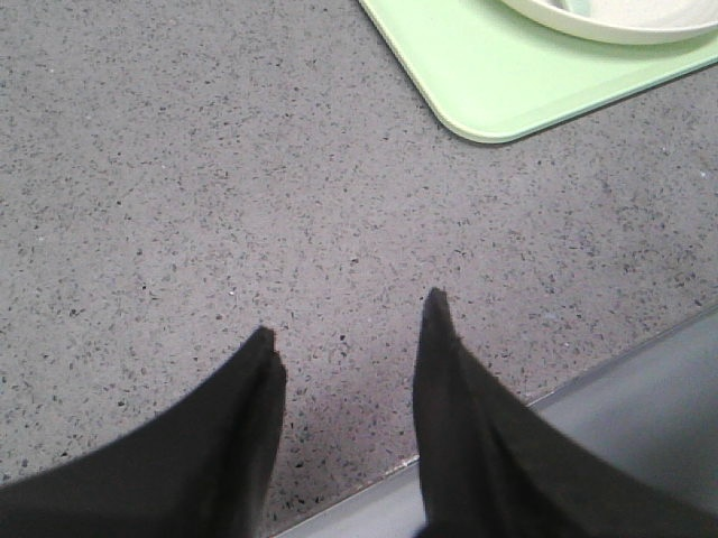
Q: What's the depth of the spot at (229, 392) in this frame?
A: 9.0 cm
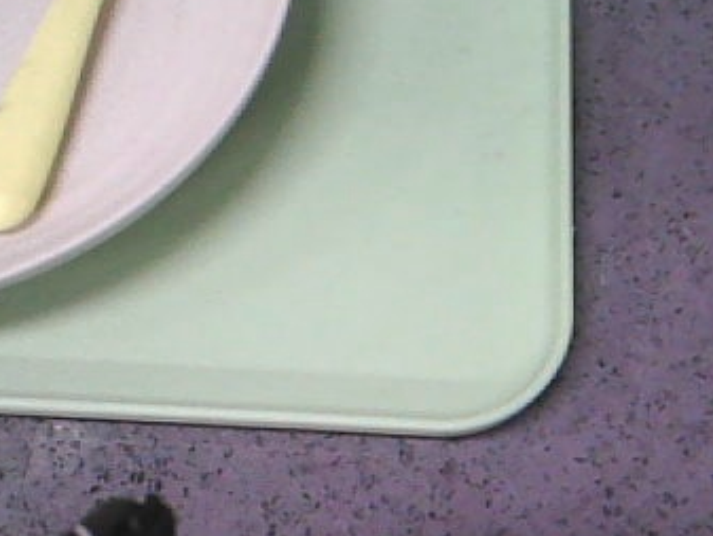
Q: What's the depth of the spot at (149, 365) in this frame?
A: 28.3 cm
